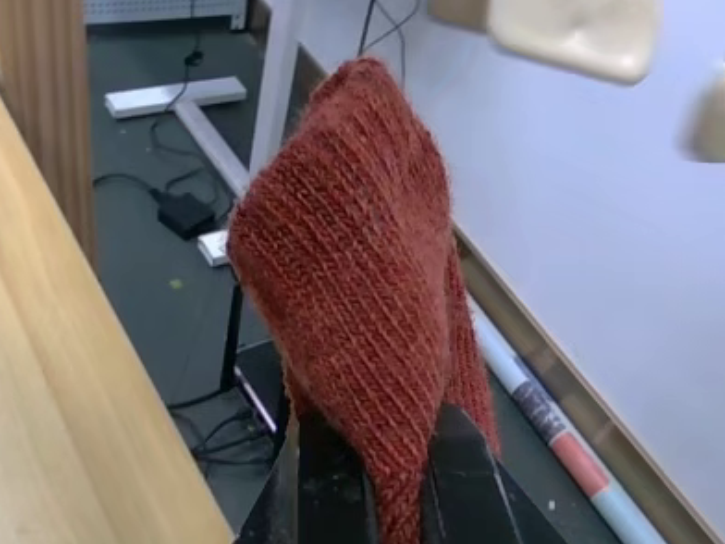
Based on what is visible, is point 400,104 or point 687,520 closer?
point 400,104

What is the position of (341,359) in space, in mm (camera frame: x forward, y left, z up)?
(71, 2, -9)

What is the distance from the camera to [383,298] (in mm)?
74

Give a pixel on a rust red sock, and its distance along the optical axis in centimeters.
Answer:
(357,247), 7.5 centimeters

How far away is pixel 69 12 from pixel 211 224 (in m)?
0.86

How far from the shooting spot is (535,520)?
6.5 centimetres

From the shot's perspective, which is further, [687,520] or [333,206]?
[687,520]

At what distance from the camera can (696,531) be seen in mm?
971

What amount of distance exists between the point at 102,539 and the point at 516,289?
1015 millimetres

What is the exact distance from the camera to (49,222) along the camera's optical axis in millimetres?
302

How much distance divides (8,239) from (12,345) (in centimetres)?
5.9

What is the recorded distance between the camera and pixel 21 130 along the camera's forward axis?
38.4 cm

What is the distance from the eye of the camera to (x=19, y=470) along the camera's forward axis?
0.22 meters

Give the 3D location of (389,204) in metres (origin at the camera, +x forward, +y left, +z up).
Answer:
(0.079, -0.003, 0.007)

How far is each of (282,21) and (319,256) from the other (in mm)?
1078

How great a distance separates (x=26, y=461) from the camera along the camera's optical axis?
0.22 m

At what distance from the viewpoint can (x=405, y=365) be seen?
2.84 inches
